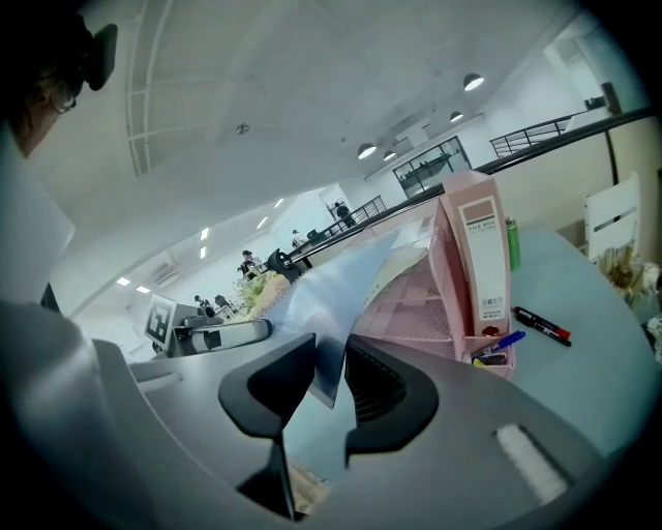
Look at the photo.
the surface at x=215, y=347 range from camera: 0.14 m
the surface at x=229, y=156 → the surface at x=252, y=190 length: 0.78 m
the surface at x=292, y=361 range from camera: 0.08 m
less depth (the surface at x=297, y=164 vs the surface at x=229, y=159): the surface at x=229, y=159
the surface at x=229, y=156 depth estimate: 2.20 m
